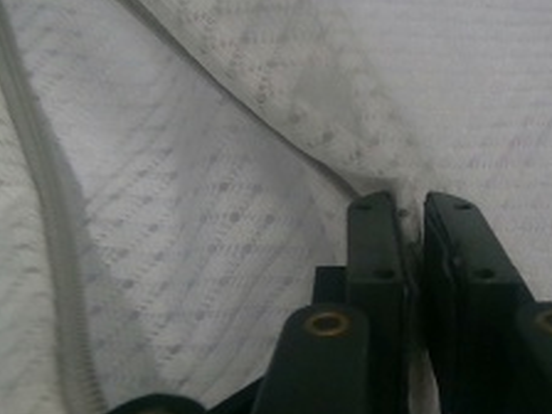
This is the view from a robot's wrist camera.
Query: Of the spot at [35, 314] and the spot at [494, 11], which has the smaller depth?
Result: the spot at [35, 314]
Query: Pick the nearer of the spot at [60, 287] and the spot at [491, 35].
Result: the spot at [60, 287]
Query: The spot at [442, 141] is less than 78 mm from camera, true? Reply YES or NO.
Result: NO
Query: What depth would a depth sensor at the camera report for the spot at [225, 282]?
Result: 124 mm
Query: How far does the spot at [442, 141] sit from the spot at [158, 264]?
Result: 78 mm
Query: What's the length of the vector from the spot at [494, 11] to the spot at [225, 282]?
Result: 110 mm
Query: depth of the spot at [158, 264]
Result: 129 mm
